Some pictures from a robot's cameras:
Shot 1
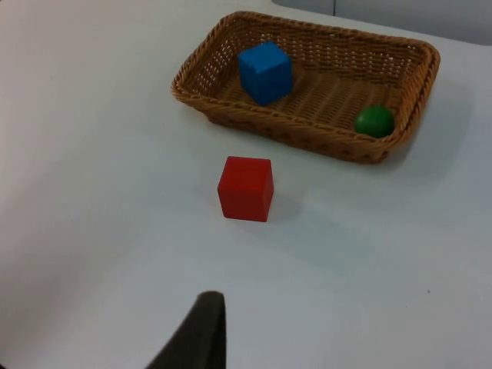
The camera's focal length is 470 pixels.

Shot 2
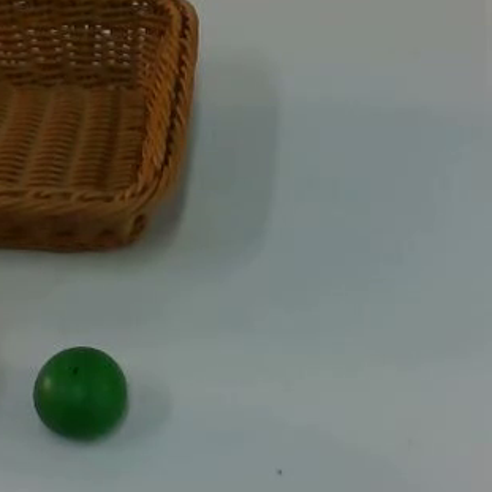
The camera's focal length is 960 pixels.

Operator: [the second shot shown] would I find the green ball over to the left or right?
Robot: Left.
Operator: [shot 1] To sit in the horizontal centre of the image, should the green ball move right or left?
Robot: Left.
